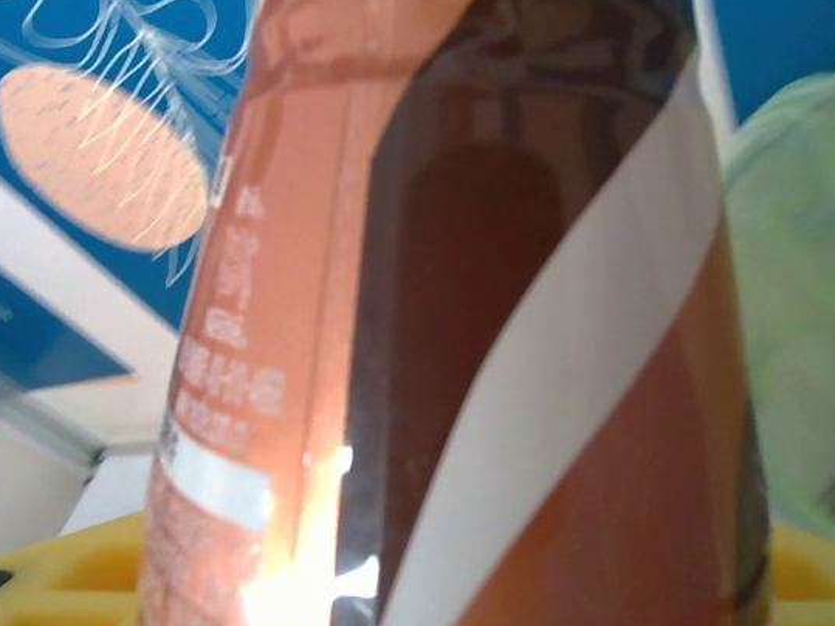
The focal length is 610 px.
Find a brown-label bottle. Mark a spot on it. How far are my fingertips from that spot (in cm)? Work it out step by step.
Where the fingertips would meet: pixel (441, 508), depth ≈ 9.4 cm
Brown-label bottle: pixel (457, 439), depth ≈ 5.2 cm
Forward = object depth − fingertip depth = 5.2 − 9.4 = -4.2 cm
Right of the fingertips ≈ 0.1 cm
Down from the fingertips ≈ -2.1 cm
Straight-line distance = √(forward² + right² + down²) = √((-4.2)² + 0.1² + (-2.1)²) = 4.7 cm
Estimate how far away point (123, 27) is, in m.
0.37
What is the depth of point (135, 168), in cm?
46.1
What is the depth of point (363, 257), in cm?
5.5
